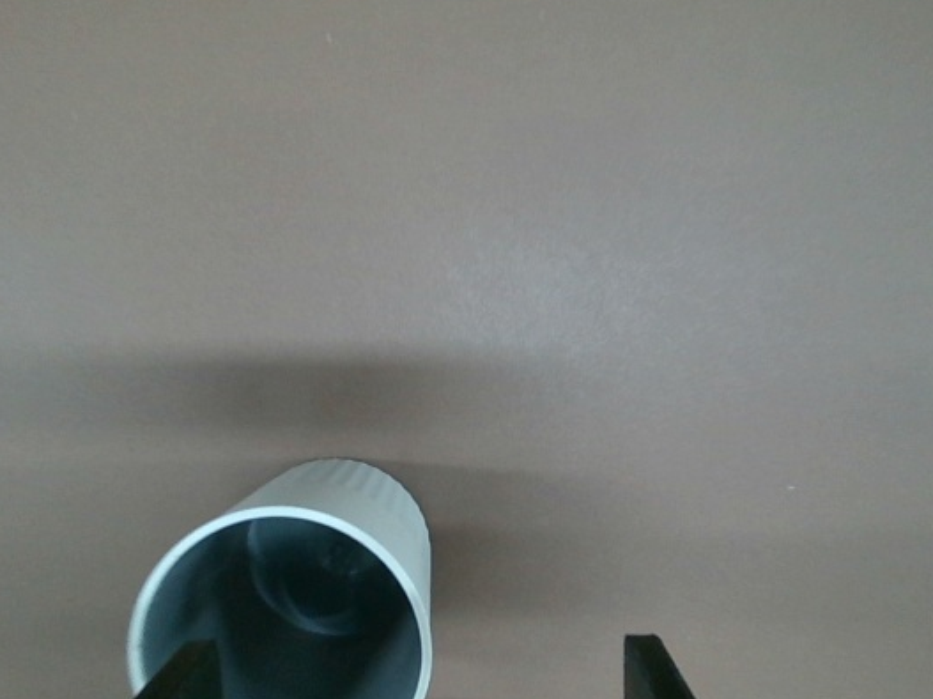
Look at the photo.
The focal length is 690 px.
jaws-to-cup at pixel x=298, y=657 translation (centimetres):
5.3 to the left / 4.9 down / 9.3 forward
